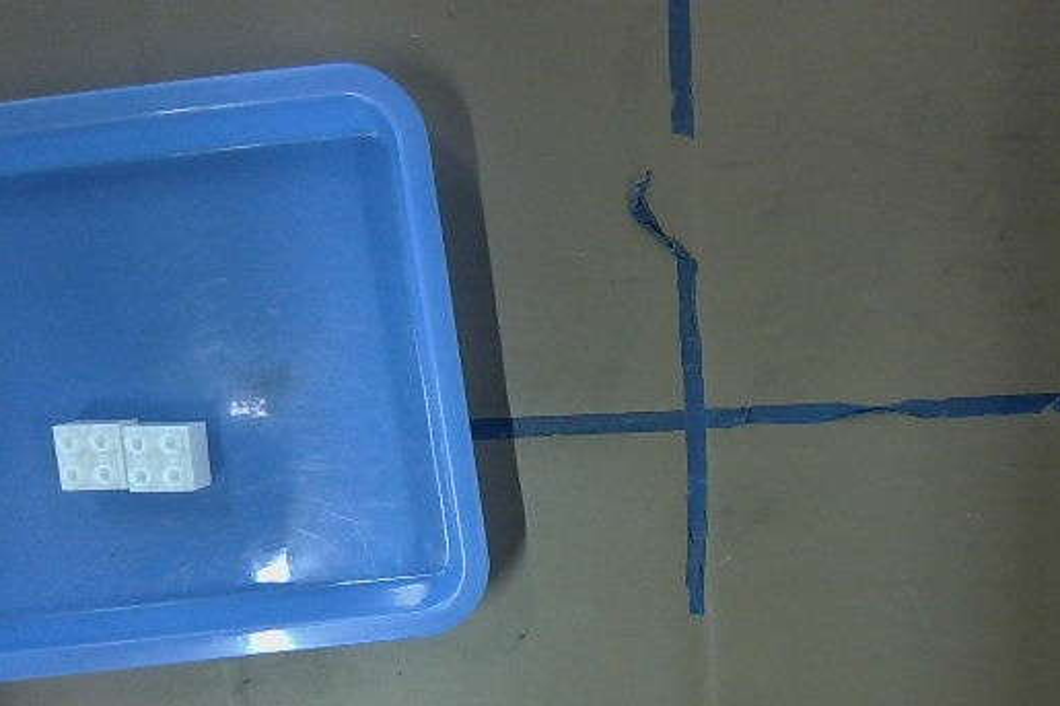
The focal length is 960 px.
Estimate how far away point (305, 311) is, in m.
0.468
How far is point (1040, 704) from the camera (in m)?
0.508
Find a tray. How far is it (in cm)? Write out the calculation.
Position in the image: (200, 248)
Edges: (184, 81), (246, 654)
Apparent size = sqrt((246 - 184)^2 + (654 - 81)^2) = 576 px
Physical size ≈ 26.5 cm
Distance from the camera = focal length * physical size / apparent size = 960 * 26.5 / 576 = 44.2 cm
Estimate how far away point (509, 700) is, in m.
0.507
